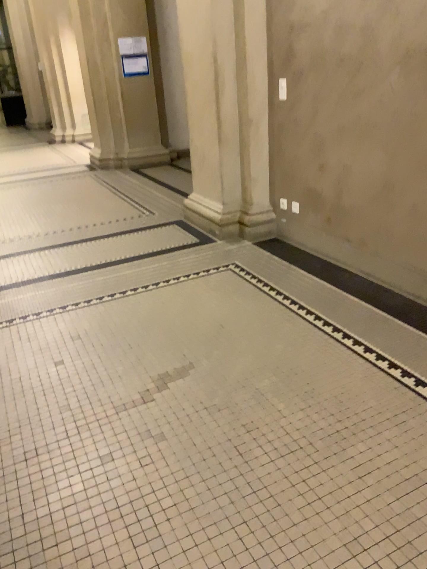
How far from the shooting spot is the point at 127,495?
166cm

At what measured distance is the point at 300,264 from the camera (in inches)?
136

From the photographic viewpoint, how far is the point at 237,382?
223 centimetres

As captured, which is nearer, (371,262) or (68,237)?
(371,262)

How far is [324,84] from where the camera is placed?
3129mm

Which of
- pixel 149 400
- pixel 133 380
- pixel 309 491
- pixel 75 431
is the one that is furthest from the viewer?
pixel 133 380

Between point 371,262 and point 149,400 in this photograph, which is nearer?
point 149,400

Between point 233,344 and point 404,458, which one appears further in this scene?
point 233,344

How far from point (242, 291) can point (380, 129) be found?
4.23 feet

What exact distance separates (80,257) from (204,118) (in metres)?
1.59

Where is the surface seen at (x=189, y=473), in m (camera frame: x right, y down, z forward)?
(-0.09, 0.72, 1.74)

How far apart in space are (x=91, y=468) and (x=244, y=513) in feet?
1.98

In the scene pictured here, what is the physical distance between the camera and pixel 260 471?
1.73m

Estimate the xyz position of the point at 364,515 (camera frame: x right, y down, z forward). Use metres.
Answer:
(0.49, 0.76, 1.52)

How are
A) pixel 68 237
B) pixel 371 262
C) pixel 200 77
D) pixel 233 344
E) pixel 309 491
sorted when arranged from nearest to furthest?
pixel 309 491, pixel 233 344, pixel 371 262, pixel 200 77, pixel 68 237

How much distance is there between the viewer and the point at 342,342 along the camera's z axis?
247cm

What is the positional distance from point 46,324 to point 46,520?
57.8 inches

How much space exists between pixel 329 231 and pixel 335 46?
1206mm

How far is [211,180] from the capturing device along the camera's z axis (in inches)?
163

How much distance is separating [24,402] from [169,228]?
2.45m

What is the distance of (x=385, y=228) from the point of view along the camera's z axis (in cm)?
294

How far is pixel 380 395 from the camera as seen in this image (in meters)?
2.06

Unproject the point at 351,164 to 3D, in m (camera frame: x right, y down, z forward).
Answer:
(0.90, -0.74, 3.08)
